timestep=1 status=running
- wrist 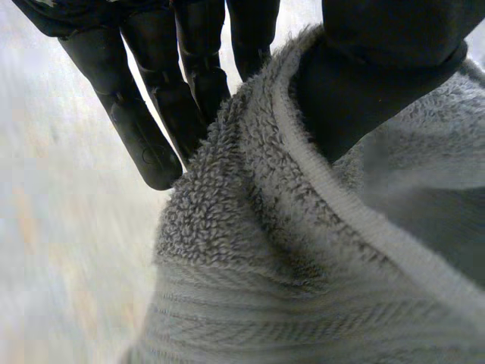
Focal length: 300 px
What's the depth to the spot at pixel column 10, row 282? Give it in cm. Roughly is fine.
43 cm.
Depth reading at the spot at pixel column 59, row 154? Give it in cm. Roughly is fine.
51 cm.
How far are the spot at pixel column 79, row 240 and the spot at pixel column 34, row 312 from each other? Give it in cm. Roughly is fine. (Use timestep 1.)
11 cm.
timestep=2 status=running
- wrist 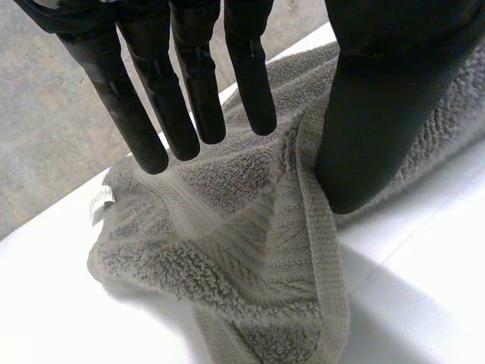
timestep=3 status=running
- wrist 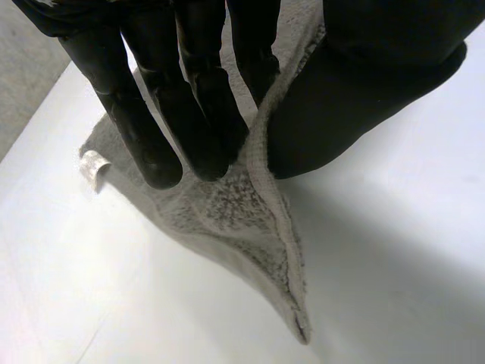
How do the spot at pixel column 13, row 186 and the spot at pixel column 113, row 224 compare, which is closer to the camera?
The spot at pixel column 113, row 224.
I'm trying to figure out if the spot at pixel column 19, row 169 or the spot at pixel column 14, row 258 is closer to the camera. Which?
The spot at pixel column 14, row 258.
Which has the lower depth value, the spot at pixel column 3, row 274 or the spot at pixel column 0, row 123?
The spot at pixel column 3, row 274.
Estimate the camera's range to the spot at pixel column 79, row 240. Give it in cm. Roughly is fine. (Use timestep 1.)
47 cm.
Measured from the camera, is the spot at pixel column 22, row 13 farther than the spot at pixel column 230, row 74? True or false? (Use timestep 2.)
False.
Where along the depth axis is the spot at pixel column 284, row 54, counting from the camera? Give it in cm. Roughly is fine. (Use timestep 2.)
65 cm.
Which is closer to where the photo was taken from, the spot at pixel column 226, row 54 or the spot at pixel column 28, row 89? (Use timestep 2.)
The spot at pixel column 28, row 89.
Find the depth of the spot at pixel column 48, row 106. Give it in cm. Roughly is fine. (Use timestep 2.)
51 cm.
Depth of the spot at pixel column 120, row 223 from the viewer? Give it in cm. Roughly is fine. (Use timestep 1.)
49 cm.
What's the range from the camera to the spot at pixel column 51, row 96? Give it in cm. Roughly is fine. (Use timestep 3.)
61 cm.
